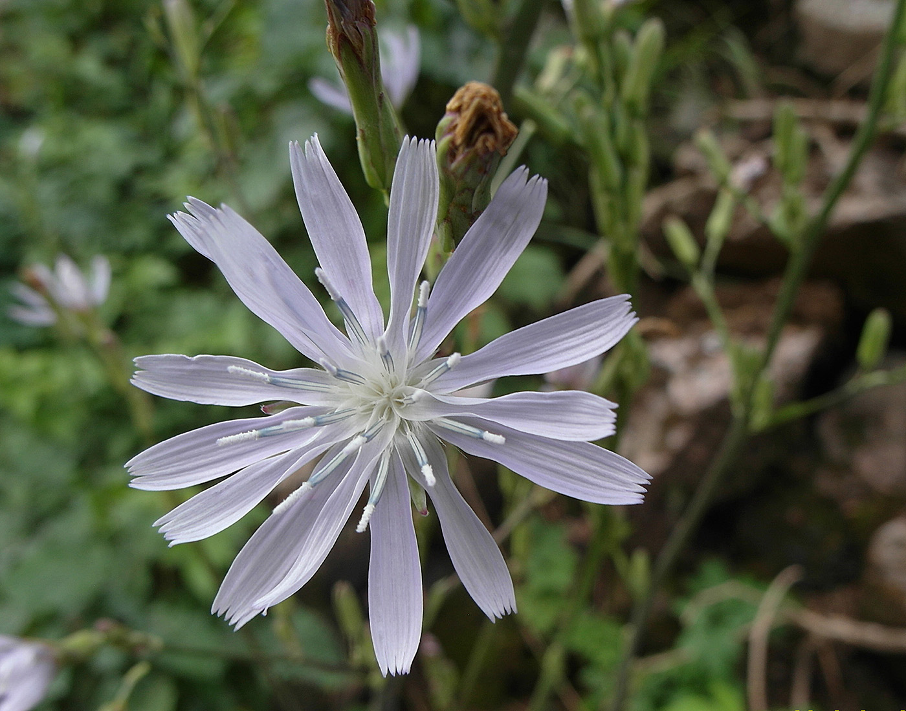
Operator: the depth at the flower bud at (469, 158), in inches? No need to be exact.
Robot: 2 inches.
